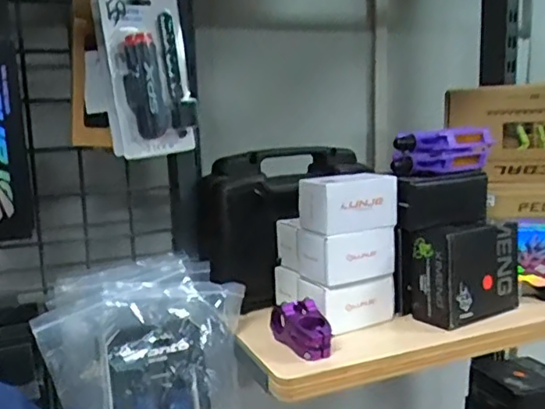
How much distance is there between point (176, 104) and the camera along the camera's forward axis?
1.883ft

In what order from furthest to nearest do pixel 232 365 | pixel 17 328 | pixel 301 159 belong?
pixel 301 159 > pixel 232 365 > pixel 17 328

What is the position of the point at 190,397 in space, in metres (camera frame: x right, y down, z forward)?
(-0.088, 0.207, 0.615)

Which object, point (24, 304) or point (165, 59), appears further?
point (24, 304)

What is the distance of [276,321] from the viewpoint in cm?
65.0

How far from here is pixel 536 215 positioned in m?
0.757

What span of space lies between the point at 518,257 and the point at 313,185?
28.4 cm

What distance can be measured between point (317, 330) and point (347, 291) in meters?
0.071

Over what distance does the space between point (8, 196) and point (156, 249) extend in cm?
29.9

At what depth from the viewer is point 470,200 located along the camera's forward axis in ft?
2.312

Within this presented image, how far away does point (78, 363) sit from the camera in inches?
24.78

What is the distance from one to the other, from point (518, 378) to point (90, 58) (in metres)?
0.779

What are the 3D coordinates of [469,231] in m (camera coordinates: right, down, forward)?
(0.226, 0.031, 0.656)

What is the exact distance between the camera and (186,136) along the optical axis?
1.919 feet

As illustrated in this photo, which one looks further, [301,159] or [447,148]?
[301,159]

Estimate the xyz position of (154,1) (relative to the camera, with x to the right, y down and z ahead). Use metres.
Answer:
(-0.116, -0.199, 0.560)

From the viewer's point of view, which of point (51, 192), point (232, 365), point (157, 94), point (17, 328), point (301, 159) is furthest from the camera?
point (301, 159)

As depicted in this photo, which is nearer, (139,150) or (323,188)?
(139,150)

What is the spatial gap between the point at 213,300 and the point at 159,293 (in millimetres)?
61

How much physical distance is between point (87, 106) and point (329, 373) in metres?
0.366

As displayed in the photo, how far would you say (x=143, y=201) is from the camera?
0.878 metres

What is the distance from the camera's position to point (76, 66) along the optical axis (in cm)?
55.6

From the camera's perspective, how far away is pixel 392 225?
0.676 m
